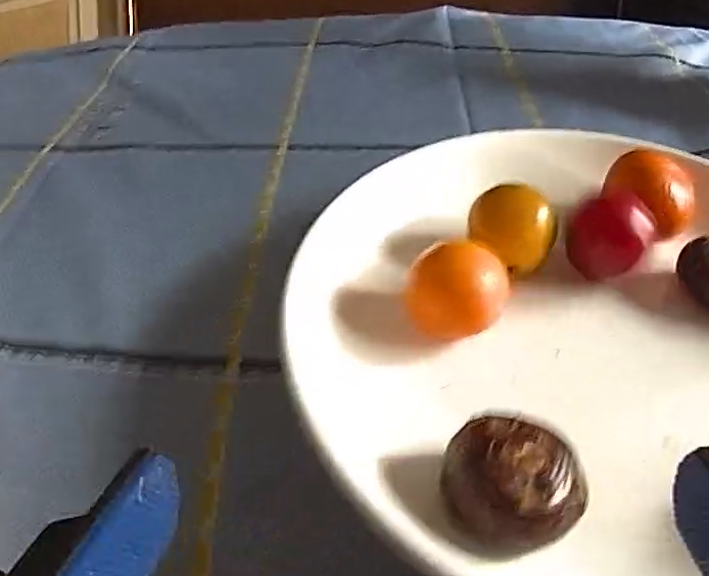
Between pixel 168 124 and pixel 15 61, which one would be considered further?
pixel 15 61

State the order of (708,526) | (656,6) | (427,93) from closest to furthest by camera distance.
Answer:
(708,526)
(427,93)
(656,6)

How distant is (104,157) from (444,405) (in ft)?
0.852

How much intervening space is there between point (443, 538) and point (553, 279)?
13.3cm

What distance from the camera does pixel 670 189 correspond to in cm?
24.8

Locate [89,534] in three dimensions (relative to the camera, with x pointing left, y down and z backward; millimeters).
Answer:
(41, 37, -84)

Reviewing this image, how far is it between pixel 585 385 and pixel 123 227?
225 millimetres

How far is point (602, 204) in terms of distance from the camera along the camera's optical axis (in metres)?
0.237

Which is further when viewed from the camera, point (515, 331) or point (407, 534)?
point (515, 331)

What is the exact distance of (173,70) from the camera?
1.456 ft

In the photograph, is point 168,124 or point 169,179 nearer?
point 169,179

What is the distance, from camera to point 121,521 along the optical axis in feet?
0.305

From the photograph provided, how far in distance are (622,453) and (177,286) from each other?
189 millimetres

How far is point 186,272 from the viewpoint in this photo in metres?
0.272

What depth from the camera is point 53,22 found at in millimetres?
953

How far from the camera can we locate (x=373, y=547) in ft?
0.577

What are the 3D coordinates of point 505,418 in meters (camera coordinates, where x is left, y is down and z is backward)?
(-0.042, 0.037, -0.171)

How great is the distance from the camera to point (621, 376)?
0.211 meters

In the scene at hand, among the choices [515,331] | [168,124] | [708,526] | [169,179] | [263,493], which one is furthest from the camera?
[168,124]

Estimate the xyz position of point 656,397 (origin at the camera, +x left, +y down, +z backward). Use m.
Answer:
(-0.106, 0.040, -0.202)

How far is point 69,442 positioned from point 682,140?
386mm

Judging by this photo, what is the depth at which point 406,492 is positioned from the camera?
168mm

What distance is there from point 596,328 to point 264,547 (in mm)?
146
